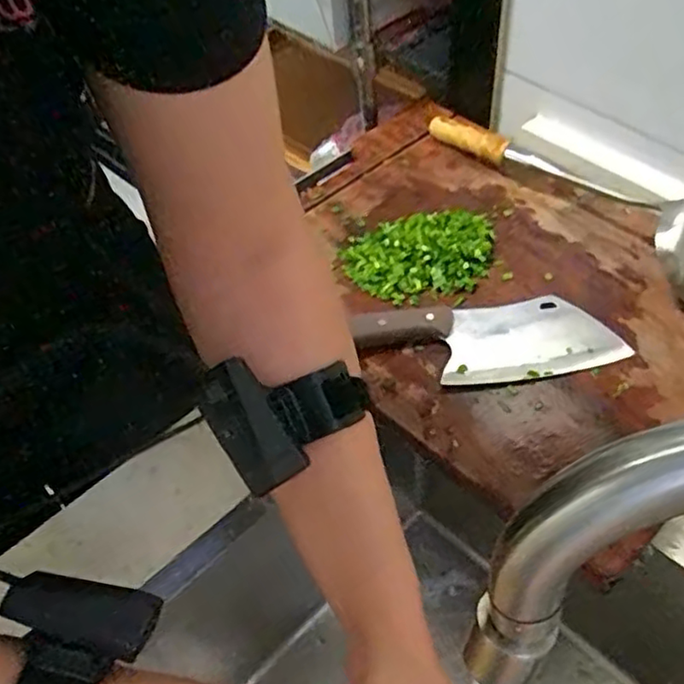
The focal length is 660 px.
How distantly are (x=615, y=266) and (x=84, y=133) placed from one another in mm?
438

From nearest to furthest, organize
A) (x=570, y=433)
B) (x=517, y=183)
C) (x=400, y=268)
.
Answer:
(x=570, y=433), (x=400, y=268), (x=517, y=183)

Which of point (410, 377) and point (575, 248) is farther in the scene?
point (575, 248)

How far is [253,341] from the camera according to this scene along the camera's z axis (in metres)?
0.360

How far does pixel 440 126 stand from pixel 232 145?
44.2cm

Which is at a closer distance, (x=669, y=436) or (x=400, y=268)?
(x=669, y=436)

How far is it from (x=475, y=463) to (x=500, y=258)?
0.217 meters

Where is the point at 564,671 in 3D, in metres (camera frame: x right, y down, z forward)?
(0.220, 0.323, 0.585)

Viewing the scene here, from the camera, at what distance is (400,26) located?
0.741m

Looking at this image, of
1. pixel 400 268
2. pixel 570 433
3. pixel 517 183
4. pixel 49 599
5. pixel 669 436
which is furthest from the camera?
pixel 517 183

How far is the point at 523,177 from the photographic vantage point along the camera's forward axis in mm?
681

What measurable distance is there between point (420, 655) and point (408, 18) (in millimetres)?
647

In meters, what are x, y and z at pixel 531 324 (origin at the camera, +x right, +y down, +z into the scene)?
(0.162, -0.014, 0.551)

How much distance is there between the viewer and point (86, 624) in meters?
0.332

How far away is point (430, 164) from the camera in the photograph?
2.328ft

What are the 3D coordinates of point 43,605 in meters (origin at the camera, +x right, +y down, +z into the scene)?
(-0.150, 0.134, 0.332)

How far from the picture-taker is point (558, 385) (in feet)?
1.680

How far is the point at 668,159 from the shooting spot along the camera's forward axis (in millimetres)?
643

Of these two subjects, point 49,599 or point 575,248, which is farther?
point 575,248

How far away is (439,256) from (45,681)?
0.442 meters

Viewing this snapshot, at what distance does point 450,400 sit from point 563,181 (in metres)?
0.277

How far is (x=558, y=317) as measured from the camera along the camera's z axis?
555mm

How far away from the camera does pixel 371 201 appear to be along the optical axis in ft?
2.227
